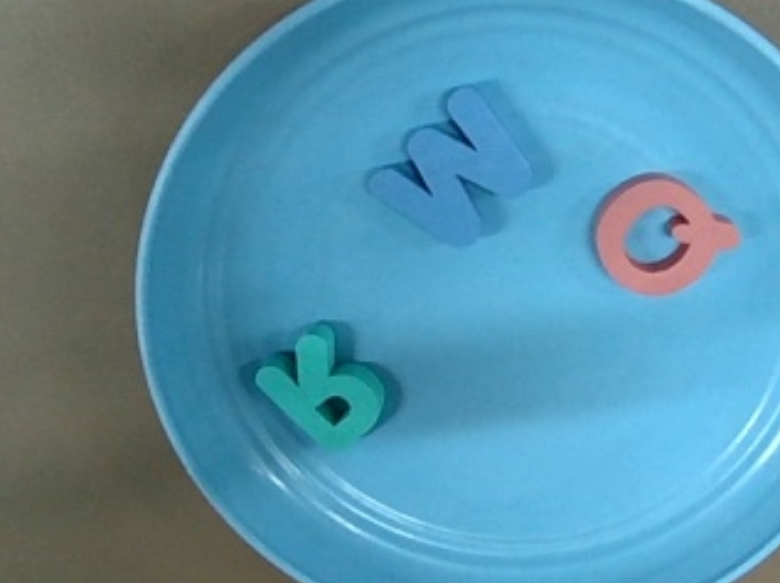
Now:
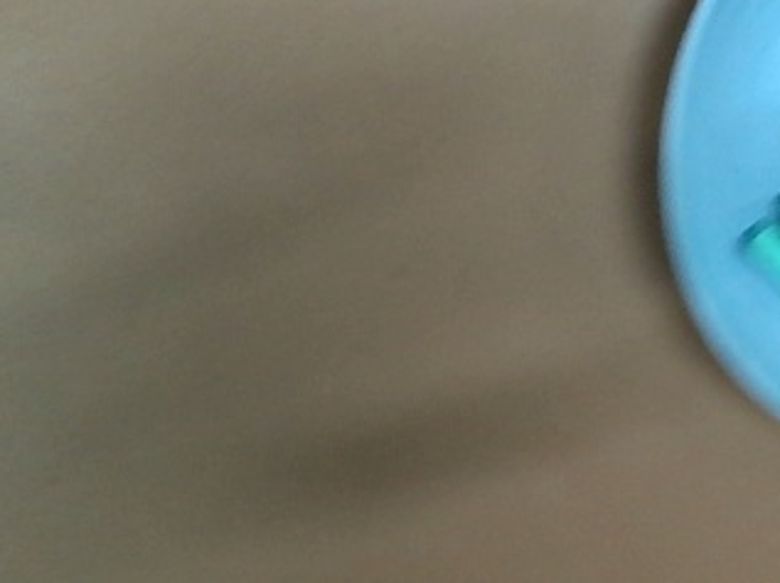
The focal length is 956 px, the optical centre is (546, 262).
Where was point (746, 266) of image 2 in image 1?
[249, 397]
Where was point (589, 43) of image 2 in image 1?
[108, 146]
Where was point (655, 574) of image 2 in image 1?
out of view
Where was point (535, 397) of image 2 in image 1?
[46, 477]
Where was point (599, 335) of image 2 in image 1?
[113, 430]
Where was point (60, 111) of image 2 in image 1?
out of view
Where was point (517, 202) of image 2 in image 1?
[31, 289]
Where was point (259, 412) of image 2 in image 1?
out of view
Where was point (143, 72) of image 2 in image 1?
out of view
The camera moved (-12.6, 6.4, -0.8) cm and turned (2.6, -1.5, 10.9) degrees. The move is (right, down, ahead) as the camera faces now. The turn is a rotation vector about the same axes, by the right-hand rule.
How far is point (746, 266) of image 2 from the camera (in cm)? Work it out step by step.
Same point in image 1: (249, 397)
Lens distortion: small
With the camera's turn undone = (249, 397) rotated by (-2.6, 1.5, -10.9) degrees = (309, 492)
Parallax in x = 309 − 746 = -437 px
Pixels from centre = 309 − 546 = -237 px
Depth = (focal length × move right − pixels from centre × move ahead) / parallax = (956 × (-12.6) − (-237) × (-0.8)) / (-437) = (-12045.6 − 189.6) / (-437) = -12235.2 / (-437) = 28.0 cm
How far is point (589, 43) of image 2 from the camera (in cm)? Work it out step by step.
Same point in image 1: (108, 146)
Lens distortion: small
With the camera's turn undone = (108, 146) rotated by (-2.6, 1.5, -10.9) degrees = (129, 272)
Parallax in x = 129 − 589 = -460 px
Pixels from centre = 129 − 546 = -417 px
Depth = (focal length × move right − pixels from centre × move ahead) / parallax = (956 × (-12.6) − (-417) × (-0.8)) / (-460) = (-12045.6 − 333.6) / (-460) = -12379.2 / (-460) = 26.9 cm
